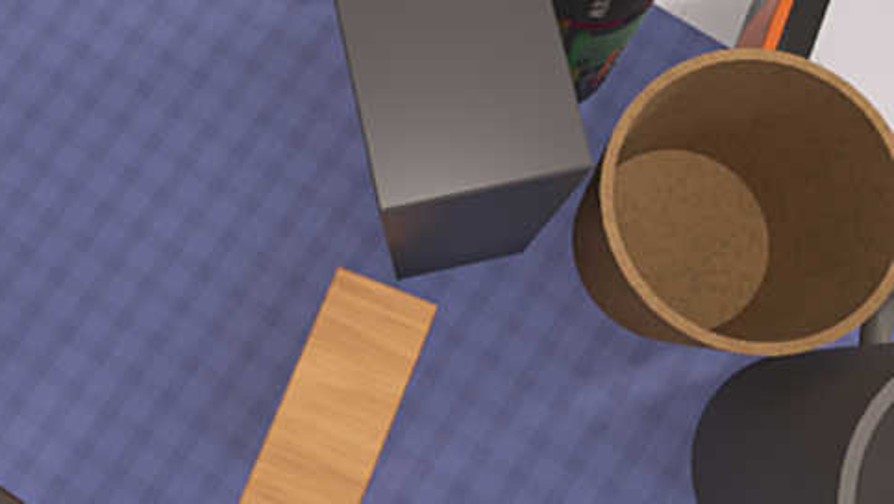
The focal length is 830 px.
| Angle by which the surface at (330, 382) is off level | 0° |
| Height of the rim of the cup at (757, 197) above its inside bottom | 3 in |
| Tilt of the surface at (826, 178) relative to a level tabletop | 86° |
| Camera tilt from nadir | 8° |
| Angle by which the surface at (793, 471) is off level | 90° |
